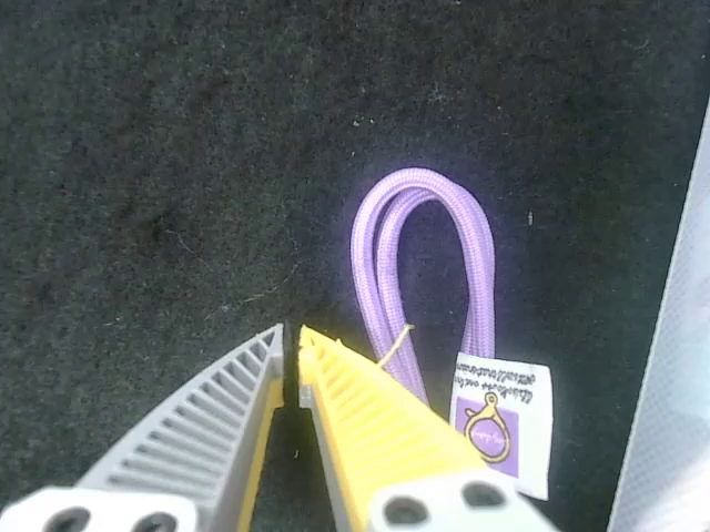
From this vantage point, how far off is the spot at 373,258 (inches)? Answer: Around 5 inches.
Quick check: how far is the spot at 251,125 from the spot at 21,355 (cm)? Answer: Around 9 centimetres.
